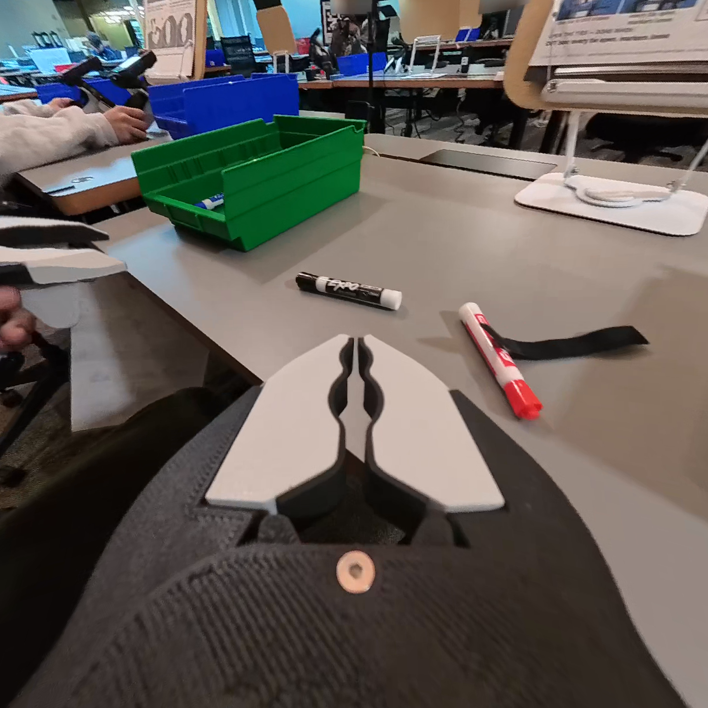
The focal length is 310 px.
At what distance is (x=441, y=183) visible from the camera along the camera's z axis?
56.9cm

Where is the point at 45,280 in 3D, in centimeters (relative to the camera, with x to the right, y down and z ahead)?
(-21.4, -5.1, 22.0)

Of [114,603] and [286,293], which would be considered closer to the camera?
[114,603]

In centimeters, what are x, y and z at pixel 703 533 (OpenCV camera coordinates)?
(18.8, 9.6, 16.5)

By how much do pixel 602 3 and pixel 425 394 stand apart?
52.0 centimetres

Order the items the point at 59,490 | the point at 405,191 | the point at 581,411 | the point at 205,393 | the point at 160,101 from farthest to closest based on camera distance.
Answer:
the point at 160,101, the point at 405,191, the point at 205,393, the point at 59,490, the point at 581,411

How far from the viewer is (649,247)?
0.369 m

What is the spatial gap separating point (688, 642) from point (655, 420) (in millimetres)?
127

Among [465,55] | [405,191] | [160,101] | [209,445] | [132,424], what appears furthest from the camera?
[465,55]

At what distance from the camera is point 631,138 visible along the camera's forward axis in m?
1.574

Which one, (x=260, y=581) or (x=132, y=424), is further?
(x=132, y=424)

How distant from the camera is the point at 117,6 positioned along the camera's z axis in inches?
178.34

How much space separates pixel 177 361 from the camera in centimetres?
83.0

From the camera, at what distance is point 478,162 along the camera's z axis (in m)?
0.641

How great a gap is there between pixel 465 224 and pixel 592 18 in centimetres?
23.4

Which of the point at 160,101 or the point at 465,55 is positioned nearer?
the point at 160,101

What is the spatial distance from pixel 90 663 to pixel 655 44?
22.17 inches

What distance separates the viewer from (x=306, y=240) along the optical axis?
0.446 meters

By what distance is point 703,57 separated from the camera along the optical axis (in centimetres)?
29.8

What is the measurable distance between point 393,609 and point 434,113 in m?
2.284

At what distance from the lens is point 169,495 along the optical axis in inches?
2.58

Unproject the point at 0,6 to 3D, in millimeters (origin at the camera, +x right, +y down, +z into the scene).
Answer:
(-4383, -4318, 3949)

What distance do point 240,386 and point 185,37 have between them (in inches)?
41.06
